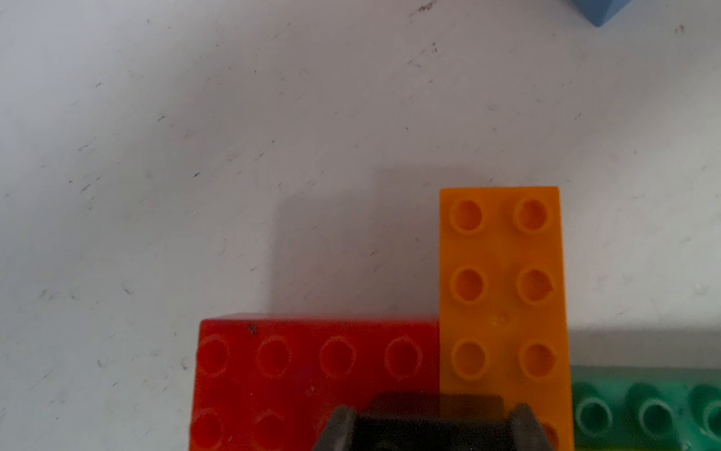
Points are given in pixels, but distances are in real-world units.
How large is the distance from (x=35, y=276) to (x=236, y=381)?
0.337ft

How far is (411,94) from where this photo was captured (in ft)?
0.486

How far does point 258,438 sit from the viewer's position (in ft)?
0.360

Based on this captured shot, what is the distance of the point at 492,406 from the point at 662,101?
4.27 inches

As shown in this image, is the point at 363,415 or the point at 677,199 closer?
the point at 363,415

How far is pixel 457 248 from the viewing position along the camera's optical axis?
0.103 m

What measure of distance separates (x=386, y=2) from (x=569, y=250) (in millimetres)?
103

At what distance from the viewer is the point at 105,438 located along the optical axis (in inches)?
6.32

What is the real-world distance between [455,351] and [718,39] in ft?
0.431

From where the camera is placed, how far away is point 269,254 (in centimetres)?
15.4

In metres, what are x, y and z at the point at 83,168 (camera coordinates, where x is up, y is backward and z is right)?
(0.020, -0.174, -0.096)

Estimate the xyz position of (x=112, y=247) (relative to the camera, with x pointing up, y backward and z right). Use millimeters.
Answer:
(-6, -167, -82)

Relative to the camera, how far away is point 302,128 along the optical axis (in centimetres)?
15.6

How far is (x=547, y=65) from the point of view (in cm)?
13.8

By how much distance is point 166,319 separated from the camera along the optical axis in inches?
6.30

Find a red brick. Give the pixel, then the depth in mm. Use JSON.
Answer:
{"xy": [283, 383], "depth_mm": 110}

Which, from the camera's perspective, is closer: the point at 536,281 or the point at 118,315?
the point at 536,281

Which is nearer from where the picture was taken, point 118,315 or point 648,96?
point 648,96
